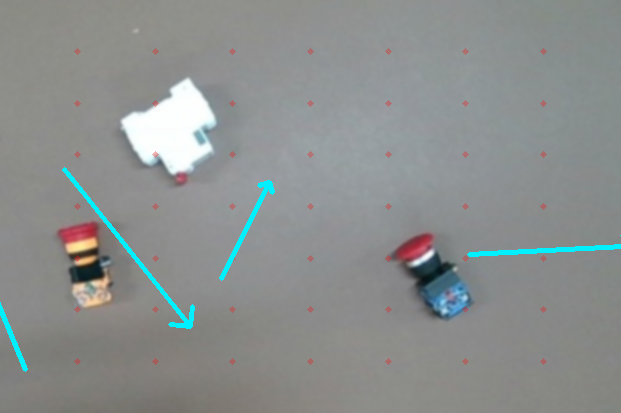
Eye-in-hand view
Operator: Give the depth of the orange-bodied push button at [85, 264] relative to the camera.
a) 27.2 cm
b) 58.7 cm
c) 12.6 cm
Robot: b)
